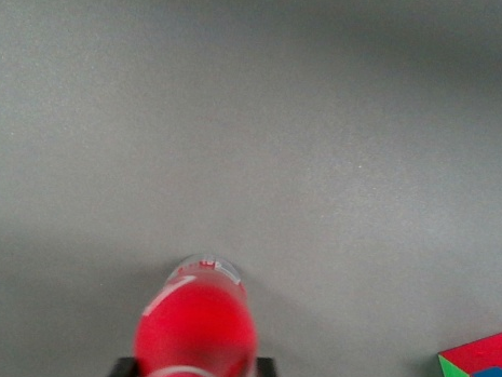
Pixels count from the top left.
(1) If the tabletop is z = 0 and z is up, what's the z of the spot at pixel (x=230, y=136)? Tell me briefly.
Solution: It's 0.000 m up.
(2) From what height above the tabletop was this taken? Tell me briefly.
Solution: The camera is at 0.285 m.
